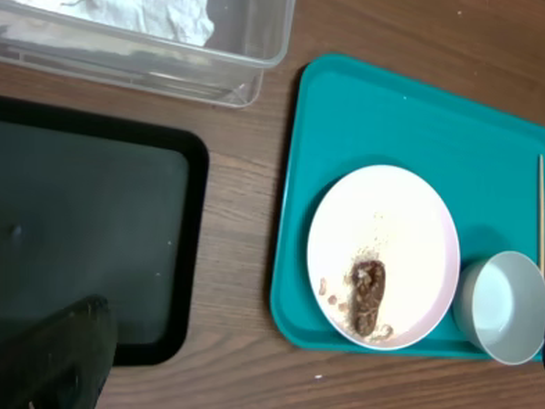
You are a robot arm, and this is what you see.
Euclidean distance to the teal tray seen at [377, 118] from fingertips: 435mm
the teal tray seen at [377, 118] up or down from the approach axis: down
